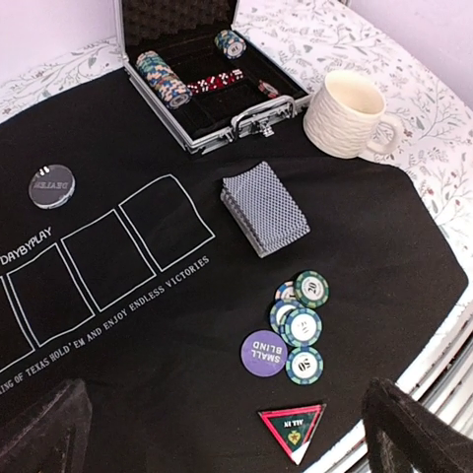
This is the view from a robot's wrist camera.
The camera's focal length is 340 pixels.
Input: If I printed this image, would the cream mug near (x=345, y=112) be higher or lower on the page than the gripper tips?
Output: higher
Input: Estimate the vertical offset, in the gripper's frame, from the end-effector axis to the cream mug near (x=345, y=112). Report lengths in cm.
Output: up by 5.8 centimetres
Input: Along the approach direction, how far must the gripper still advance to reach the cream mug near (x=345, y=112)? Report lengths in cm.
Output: roughly 33.8 centimetres
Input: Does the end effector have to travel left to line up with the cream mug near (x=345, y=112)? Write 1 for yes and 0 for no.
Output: 0
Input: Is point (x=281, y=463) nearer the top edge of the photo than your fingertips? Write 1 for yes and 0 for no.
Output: 0
